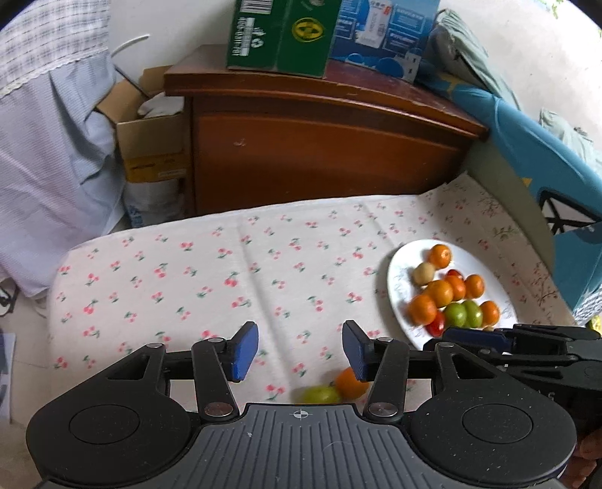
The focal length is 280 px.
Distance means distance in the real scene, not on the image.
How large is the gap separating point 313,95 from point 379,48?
0.313 m

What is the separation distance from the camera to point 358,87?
0.294 metres

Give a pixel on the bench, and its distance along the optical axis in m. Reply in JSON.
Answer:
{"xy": [211, 263], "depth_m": 0.288}

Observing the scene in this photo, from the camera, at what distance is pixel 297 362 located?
238mm

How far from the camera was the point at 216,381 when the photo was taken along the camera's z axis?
0.237 ft

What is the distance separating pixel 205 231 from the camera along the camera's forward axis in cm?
31.4

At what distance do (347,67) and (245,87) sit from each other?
0.260m

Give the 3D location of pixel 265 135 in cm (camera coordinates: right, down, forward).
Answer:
(-4.7, -16.1, 33.7)

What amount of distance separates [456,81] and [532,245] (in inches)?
14.30

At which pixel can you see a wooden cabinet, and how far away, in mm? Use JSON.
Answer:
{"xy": [320, 150], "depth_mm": 373}

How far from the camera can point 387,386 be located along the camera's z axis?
7.0 cm

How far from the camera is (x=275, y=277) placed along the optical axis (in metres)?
0.294

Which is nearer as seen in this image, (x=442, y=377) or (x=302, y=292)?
(x=442, y=377)

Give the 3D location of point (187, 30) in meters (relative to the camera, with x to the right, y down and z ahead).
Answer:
(-0.280, -0.561, 0.473)

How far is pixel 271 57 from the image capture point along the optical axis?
25.2 cm

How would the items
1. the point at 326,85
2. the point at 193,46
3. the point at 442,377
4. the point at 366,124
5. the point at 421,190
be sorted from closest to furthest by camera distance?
the point at 442,377, the point at 326,85, the point at 366,124, the point at 421,190, the point at 193,46

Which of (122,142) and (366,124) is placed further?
(122,142)

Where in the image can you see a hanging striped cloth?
(49,150)

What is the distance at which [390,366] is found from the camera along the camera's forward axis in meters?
0.081

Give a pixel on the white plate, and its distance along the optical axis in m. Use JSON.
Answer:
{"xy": [398, 271], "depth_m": 0.319}

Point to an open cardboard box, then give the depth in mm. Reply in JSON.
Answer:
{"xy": [150, 147], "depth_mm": 420}

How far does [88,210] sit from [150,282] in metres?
0.297

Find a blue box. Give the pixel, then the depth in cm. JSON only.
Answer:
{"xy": [387, 29], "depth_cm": 40.2}
